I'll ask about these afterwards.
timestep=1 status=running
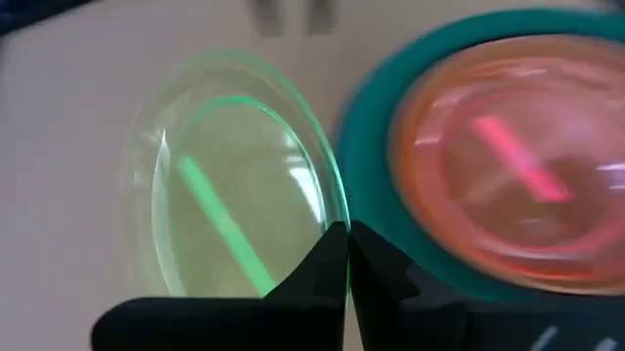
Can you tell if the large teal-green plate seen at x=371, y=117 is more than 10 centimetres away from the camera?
Yes
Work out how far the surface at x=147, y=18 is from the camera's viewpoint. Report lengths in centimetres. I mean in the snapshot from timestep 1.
42.9 centimetres
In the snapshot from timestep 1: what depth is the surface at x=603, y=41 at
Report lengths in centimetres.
22.4 centimetres
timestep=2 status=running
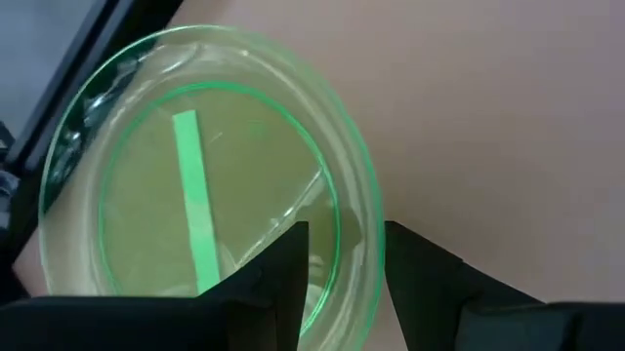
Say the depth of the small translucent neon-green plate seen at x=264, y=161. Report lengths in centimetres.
12.5 centimetres
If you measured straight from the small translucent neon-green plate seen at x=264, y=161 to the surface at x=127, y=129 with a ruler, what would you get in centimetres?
7.1 centimetres
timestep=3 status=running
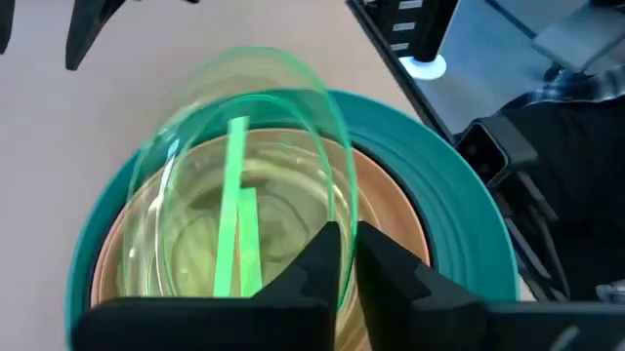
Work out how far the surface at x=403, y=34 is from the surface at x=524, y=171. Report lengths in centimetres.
48.4 centimetres
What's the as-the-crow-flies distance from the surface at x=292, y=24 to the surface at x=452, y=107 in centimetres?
138.6 centimetres
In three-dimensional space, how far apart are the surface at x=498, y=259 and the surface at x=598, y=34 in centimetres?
58.8 centimetres
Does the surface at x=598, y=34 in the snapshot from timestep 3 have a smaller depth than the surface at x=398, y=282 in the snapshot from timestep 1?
No
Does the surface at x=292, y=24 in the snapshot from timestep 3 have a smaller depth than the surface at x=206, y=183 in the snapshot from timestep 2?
No
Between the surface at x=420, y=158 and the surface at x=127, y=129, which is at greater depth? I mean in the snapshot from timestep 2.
The surface at x=127, y=129
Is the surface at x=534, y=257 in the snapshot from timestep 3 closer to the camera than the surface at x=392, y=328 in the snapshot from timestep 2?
No
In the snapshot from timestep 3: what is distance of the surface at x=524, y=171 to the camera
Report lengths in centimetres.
21.8 centimetres
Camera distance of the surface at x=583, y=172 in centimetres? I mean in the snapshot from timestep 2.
9.2 centimetres
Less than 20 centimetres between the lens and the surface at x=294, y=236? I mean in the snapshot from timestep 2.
Yes
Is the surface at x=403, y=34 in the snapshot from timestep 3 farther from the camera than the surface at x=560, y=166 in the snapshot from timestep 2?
Yes
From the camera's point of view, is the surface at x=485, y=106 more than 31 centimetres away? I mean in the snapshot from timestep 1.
No
